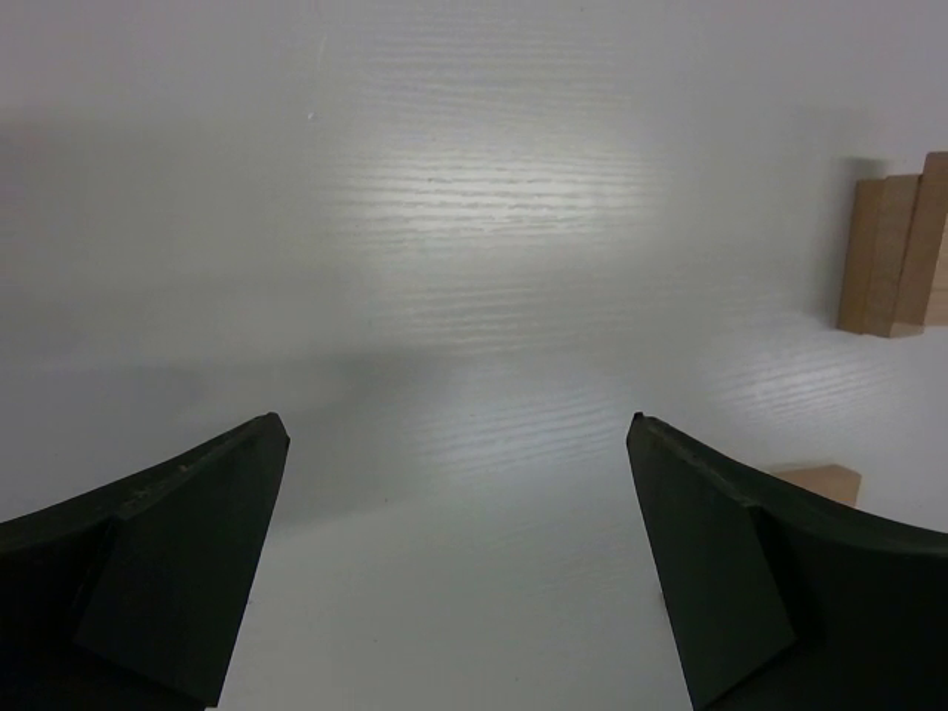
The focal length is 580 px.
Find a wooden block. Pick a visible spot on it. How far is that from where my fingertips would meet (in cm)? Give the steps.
Where the fingertips would meet: pixel (453, 428), depth ≈ 14.9 cm
Wooden block: pixel (867, 200), depth ≈ 27.5 cm
Forward = object depth - fingertip depth = 27.5 - 14.9 = 12.6 cm
Right of the fingertips ≈ 19.2 cm
Down from the fingertips ≈ -9.3 cm
Straight-line distance = √(forward² + right² + down²) = √(12.6² + 19.2² + (-9.3)²) = 24.8 cm
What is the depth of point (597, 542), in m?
0.276
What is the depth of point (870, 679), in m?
0.062
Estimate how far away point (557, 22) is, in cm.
21.2
